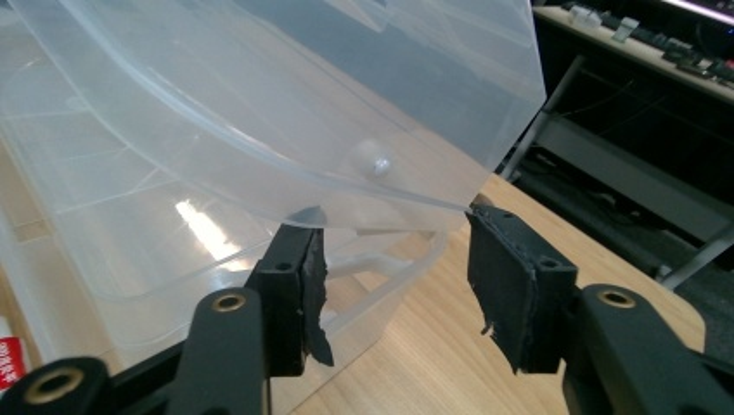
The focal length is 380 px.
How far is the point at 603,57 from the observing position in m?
0.94

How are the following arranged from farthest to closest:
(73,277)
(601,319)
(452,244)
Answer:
(452,244)
(73,277)
(601,319)

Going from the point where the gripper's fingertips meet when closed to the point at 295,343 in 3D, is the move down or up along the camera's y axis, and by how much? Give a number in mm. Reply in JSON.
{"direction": "down", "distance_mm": 21}

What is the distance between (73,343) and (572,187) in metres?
2.10

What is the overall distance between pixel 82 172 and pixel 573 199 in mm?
1975

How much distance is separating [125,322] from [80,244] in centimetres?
7.2

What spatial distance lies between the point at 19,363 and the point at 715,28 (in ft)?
5.77

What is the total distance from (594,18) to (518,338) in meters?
1.27

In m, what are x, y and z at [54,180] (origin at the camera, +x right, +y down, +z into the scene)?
(-0.243, -0.021, 0.291)

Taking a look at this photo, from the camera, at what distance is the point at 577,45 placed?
968 mm

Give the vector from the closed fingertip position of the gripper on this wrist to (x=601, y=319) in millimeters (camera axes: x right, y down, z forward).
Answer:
(30, 12, -51)

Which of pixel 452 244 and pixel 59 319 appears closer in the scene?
pixel 59 319

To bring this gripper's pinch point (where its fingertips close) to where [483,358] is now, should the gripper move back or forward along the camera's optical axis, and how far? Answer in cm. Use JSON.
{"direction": "forward", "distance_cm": 16.8}

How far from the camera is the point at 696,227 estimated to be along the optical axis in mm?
1368

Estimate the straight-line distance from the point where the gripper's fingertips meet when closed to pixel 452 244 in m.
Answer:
0.26

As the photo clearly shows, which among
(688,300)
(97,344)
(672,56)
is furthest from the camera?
(688,300)

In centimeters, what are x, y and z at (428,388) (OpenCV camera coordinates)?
(4.2, 12.2, 25.2)

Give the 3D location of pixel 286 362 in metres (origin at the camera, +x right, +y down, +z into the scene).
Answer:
(-0.016, 0.032, 0.077)

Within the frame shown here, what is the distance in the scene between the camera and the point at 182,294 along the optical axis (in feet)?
0.84

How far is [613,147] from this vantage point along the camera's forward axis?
146.9 cm

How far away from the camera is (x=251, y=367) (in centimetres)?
5.3

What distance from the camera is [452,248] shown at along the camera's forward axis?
1.184ft

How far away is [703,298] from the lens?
1517 millimetres

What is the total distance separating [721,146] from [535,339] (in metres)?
2.01

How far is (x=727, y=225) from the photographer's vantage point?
1291mm

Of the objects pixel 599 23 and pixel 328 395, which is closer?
pixel 328 395

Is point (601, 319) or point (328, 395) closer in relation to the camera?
point (601, 319)
